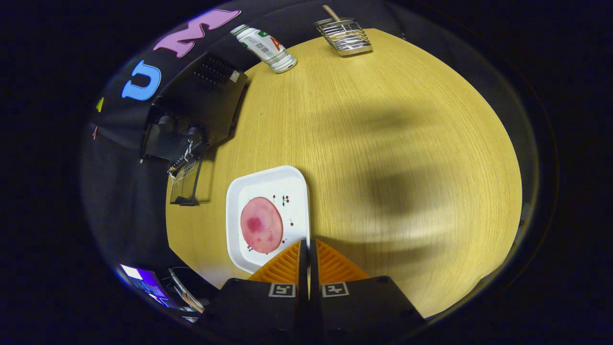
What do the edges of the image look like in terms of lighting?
The edges and corners are very dark, forming a black border around the brighter round view.
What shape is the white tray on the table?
It is roughly rectangular with rounded corners.
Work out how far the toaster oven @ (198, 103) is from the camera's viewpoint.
about 19.9 cm
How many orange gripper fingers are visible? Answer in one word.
Two
